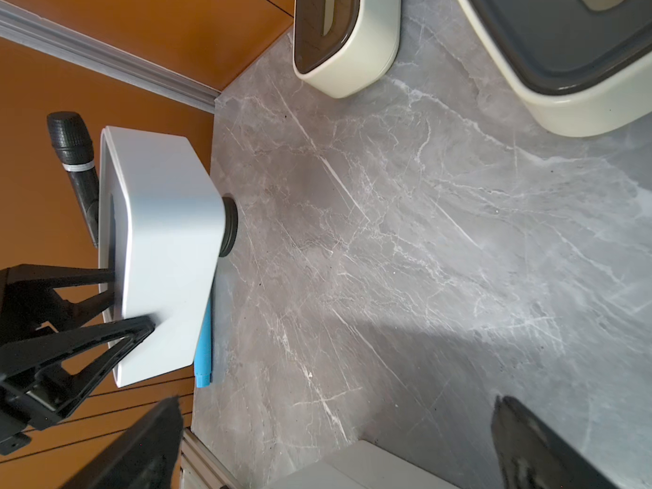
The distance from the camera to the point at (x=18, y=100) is 58 cm.
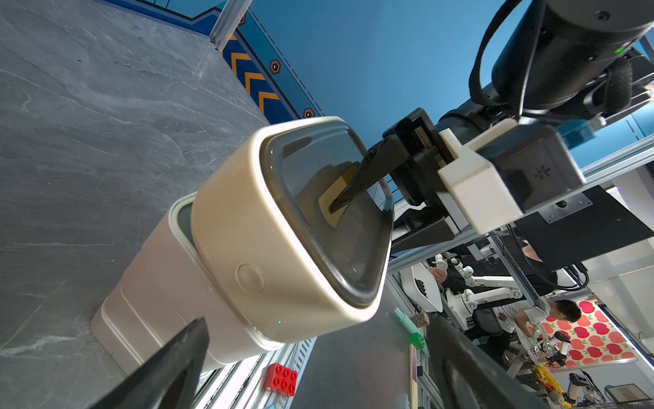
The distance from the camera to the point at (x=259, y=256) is 11 cm.
